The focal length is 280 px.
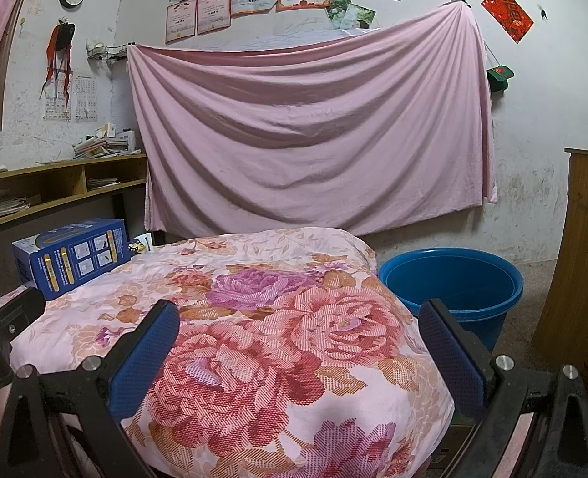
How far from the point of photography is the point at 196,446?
0.128 meters

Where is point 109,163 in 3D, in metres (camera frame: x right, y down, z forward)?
(-0.921, -0.362, 1.139)

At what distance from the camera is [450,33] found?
0.966 metres

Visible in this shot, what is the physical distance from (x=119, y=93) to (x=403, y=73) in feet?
5.291

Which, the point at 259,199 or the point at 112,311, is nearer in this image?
the point at 112,311

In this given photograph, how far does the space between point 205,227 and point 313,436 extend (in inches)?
50.88

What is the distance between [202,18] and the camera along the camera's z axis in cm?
112.3

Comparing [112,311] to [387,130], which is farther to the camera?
[387,130]

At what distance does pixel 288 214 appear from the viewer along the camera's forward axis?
129.9 centimetres

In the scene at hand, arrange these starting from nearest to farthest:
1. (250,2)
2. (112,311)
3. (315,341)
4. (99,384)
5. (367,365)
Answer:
1. (99,384)
2. (367,365)
3. (315,341)
4. (112,311)
5. (250,2)

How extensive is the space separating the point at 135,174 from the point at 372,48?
1.347 meters

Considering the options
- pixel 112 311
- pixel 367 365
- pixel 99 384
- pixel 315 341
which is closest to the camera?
pixel 99 384

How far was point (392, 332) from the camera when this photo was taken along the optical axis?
232mm

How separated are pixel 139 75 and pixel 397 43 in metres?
1.343

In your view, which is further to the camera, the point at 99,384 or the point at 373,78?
the point at 373,78

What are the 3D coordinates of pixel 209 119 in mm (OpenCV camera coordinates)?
(-414, -580, 1230)

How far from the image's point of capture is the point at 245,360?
0.191m

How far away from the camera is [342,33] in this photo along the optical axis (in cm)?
108.9

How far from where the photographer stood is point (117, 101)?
1308mm

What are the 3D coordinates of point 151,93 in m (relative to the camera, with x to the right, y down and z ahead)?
(-0.751, -0.749, 1.180)

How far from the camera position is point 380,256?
1413mm

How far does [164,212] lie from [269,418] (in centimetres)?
140.0

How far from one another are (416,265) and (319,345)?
0.402 meters
